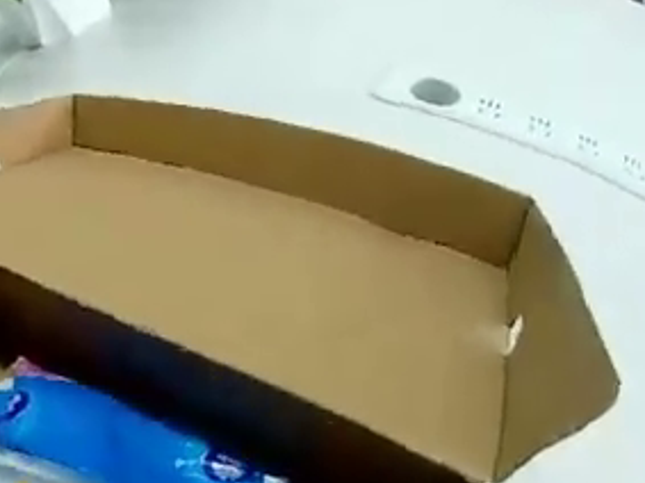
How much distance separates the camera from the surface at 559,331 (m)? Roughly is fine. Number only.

0.13

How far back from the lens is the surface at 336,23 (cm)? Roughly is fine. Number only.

46

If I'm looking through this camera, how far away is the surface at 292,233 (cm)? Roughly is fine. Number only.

21

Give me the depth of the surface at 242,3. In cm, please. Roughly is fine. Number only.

52

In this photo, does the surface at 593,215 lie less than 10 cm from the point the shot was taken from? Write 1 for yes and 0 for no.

0

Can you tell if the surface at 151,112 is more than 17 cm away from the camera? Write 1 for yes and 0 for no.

1

